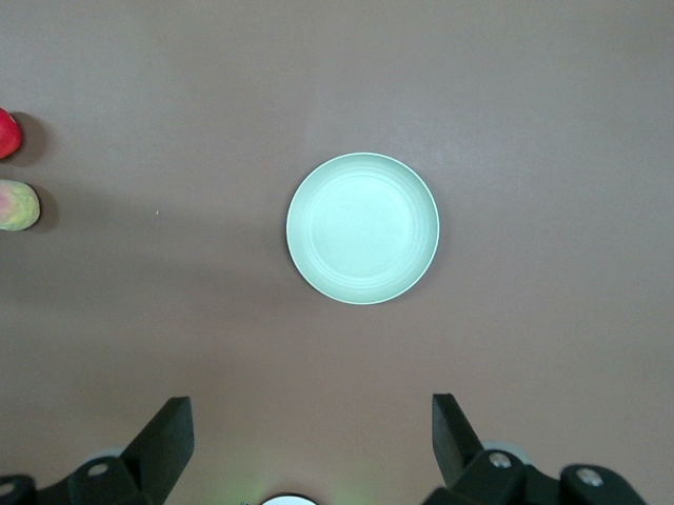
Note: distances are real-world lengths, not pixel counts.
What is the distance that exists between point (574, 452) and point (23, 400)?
0.93 metres

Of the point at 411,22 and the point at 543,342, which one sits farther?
the point at 543,342

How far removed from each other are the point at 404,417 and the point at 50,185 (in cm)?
67.2

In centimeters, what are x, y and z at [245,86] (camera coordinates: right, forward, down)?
(-13.7, 59.2, -24.4)

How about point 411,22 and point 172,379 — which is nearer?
point 411,22

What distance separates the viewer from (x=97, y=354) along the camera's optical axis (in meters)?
0.67

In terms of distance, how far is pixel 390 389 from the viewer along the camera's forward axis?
661mm

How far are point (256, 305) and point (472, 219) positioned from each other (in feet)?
1.18

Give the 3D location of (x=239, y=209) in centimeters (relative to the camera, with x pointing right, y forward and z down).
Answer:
(-15.2, 62.1, -6.8)

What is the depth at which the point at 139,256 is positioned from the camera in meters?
0.64

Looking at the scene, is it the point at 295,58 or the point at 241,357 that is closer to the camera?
the point at 295,58

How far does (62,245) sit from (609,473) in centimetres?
74.3

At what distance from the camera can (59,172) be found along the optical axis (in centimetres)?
62.1

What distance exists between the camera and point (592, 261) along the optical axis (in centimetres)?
61.7

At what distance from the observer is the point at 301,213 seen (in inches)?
23.84

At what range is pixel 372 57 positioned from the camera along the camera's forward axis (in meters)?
0.58

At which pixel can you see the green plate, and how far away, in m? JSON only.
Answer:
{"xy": [361, 229], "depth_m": 0.616}

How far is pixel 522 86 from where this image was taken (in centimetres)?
57.9
